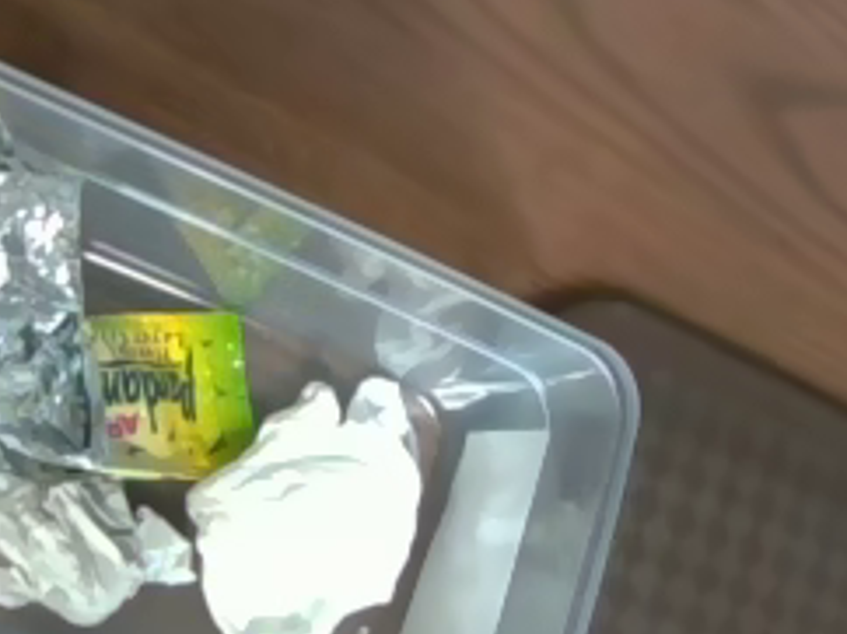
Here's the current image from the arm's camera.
Q: Does the white tissue at 302,513 stretch wider than 50 millimetres? Format: JSON
A: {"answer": true}
